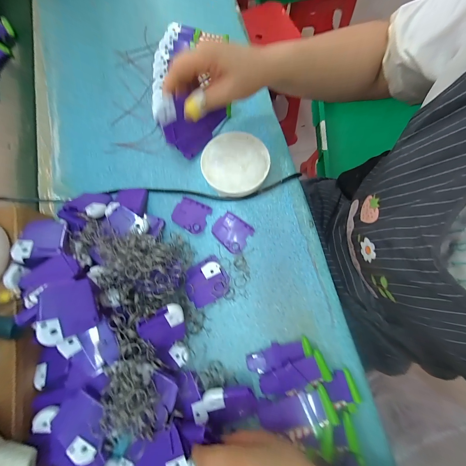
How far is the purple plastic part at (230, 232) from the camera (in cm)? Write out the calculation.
Edges: (215, 221), (246, 245)
Real span ≈ 6.1 cm
Span in pixels = √((246 - 215)² + (245 - 221)²) = 39 px
Focal length ≈ 200 px
Depth = focal length · real span / span in pixels = 200 · 6.1 / 39 = 31.3 cm
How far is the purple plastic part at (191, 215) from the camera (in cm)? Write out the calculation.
Edges: (173, 209), (206, 224)
Real span ≈ 5.9 cm
Span in pixels = √((206 - 173)² + (224 - 209)²) = 36 px
Depth = focal length · real span / span in pixels = 200 · 5.9 / 36 = 32.8 cm
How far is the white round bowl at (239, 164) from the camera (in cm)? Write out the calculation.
Edges: (200, 163), (270, 163)
Real span ≈ 11.6 cm
Span in pixels = 270 - 200 = 70 px
Depth = focal length · real span / span in pixels = 200 · 11.6 / 70 = 33.1 cm
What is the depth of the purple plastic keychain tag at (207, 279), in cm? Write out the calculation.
Edges: (187, 295), (226, 273)
Real span ≈ 6.7 cm
Span in pixels = √((226 - 187)² + (295 - 273)²) = 45 px
Depth = focal length · real span / span in pixels = 200 · 6.7 / 45 = 29.8 cm
